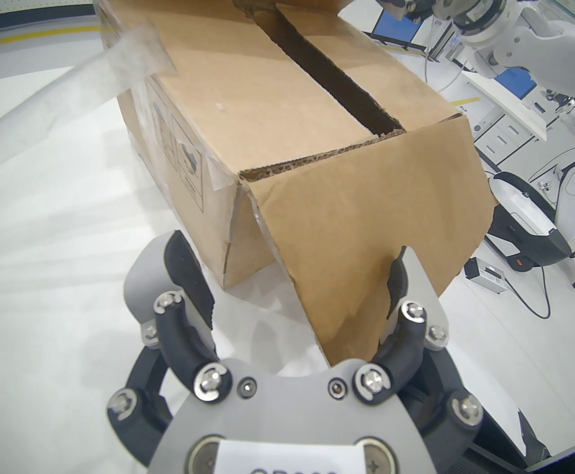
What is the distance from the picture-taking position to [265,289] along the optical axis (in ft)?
0.770

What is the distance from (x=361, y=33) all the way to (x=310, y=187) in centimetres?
31.8

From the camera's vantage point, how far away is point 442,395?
2.44 inches

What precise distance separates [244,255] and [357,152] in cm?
10.6

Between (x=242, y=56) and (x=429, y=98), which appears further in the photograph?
(x=429, y=98)

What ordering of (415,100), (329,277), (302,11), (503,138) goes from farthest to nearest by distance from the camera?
(503,138) > (302,11) > (415,100) > (329,277)

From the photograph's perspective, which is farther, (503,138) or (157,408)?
(503,138)

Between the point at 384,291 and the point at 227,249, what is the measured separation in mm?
100

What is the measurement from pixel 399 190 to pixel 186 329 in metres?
0.137

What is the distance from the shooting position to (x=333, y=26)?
0.844ft

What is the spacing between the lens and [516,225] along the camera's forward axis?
1.300 meters

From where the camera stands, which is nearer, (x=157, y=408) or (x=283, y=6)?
(x=157, y=408)

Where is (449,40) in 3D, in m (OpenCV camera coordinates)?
(3.022, -3.807, 3.725)

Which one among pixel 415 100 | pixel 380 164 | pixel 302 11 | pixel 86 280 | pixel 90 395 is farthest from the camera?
pixel 302 11

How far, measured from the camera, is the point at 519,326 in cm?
113.8

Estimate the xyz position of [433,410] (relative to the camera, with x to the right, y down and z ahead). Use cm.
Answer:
(4.2, 5.3, 6.1)

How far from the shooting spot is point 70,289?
178mm

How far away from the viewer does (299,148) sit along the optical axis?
11.1 centimetres

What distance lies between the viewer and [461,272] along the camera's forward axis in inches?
48.54

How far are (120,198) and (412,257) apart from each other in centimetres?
28.5

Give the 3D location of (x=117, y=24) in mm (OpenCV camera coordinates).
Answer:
(-111, -134, 120)

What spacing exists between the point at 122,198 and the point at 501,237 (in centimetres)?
201.9

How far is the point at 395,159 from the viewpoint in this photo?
0.135 meters
